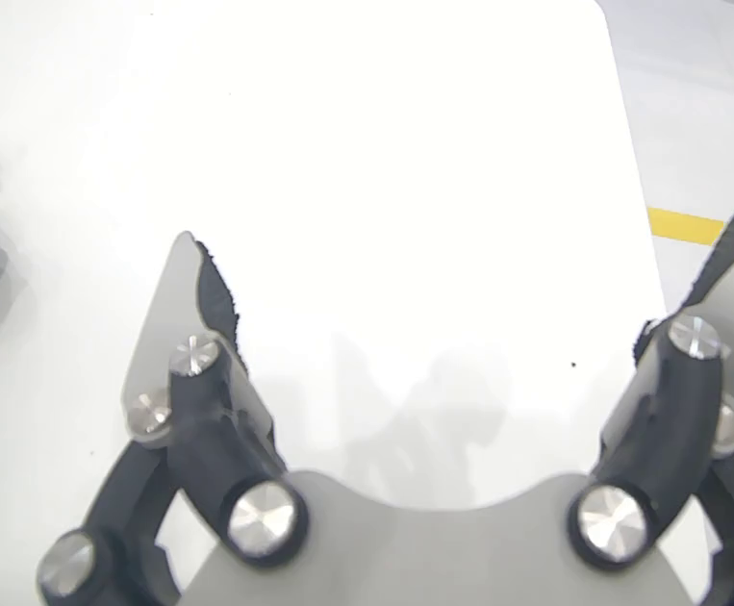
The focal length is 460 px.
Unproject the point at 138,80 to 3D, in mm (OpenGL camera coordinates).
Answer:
(-139, 133, -279)

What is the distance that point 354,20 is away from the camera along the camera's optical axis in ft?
1.021

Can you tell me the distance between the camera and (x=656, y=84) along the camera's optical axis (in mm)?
1311

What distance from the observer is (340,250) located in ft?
0.794

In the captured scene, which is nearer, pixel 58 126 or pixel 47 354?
pixel 47 354

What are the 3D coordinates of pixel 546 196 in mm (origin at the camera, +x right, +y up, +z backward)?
(108, 62, -259)

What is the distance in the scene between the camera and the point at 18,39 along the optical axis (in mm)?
287

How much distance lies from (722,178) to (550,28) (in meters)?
1.230

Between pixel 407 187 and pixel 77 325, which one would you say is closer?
pixel 77 325

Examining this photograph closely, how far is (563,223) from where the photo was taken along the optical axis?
0.827 feet

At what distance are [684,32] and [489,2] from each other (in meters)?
1.774

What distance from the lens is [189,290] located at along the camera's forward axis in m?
0.104

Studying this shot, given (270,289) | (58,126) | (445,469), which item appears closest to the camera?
(445,469)

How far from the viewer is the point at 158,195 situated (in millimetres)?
251

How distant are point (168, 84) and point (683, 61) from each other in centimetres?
181.4

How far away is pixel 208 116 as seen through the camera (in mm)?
270

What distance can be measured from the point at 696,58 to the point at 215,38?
184.1 cm

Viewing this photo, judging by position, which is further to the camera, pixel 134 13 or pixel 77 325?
pixel 134 13

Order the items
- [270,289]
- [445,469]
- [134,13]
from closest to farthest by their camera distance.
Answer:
[445,469] → [270,289] → [134,13]

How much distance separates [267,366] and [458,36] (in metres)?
0.266

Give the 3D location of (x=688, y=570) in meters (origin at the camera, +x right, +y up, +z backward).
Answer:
(0.133, -0.113, -0.189)

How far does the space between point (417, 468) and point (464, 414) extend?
0.030m

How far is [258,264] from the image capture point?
0.238 m
